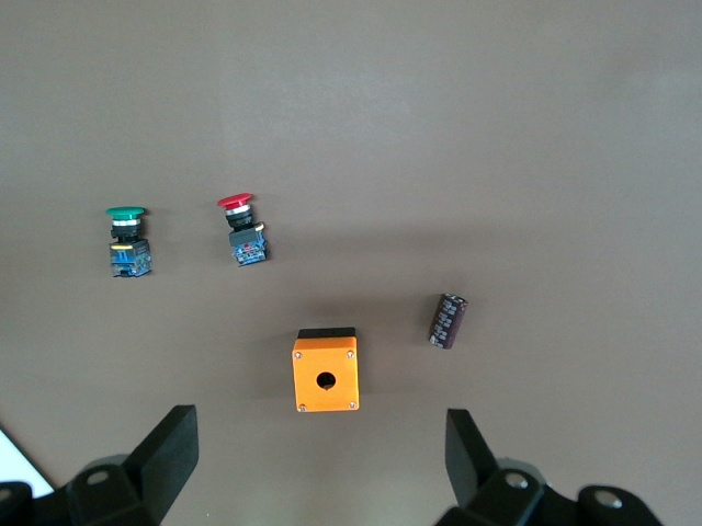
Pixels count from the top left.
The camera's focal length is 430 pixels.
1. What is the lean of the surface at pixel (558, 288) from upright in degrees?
90
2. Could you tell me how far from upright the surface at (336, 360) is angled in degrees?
84
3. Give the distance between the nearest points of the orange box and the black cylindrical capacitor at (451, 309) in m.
0.09
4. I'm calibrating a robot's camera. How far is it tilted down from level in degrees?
76
